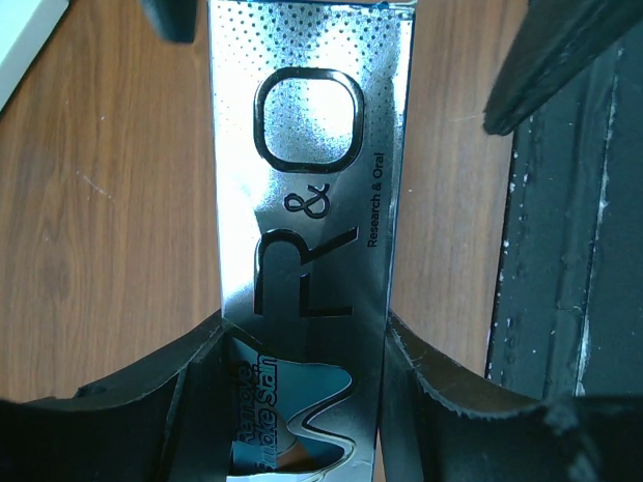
Distance of pixel [345, 275] from the lens? (Unit: cm)
about 10.7 centimeters
Distance of pixel [488, 92] from the lens? (Unit: cm)
about 29.5 centimeters
Distance of pixel [418, 78] from the lens? (Unit: cm)
about 30.4 centimeters
Distance of pixel [132, 114] from the lens? (Unit: cm)
about 34.4 centimeters
